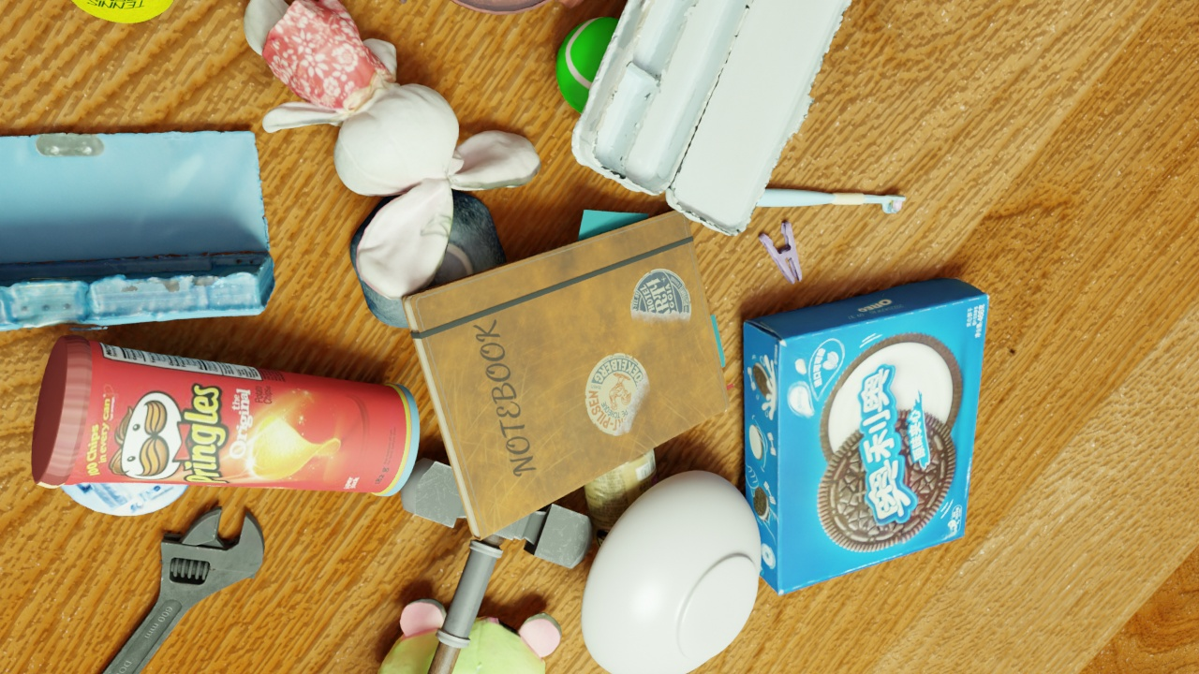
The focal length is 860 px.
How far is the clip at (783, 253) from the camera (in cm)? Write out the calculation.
Edges: (765, 232), (792, 283)
Physical size across the line of sight ≈ 4.5 cm
Size in the image = √((792 - 765)² + (283 - 232)²) = 58 px
Distance from the camera = focal length · physical size / size in the image = 860 · 4.5 / 58 = 66.7 cm
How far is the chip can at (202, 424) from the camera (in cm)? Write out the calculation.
Edges: (36, 410), (419, 422)
Physical size across the line of sight ≈ 24.5 cm
Size in the image = √((419 - 36)² + (422 - 410)²) = 383 px
Distance from the camera = focal length · physical size / size in the image = 860 · 24.5 / 383 = 55.0 cm
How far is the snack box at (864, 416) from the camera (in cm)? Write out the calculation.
Edges: (870, 292), (868, 567)
Physical size across the line of sight ≈ 23.0 cm
Size in the image = √((870 - 868)² + (567 - 292)²) = 275 px
Distance from the camera = focal length · physical size / size in the image = 860 · 23.0 / 275 = 71.9 cm
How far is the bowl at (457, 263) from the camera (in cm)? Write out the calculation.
Edges: (362, 293), (488, 209)
Physical size across the line of sight ≈ 10.4 cm
Size in the image = √((488 - 362)² + (293 - 209)²) = 151 px
Distance from the camera = focal length · physical size / size in the image = 860 · 10.4 / 151 = 59.2 cm
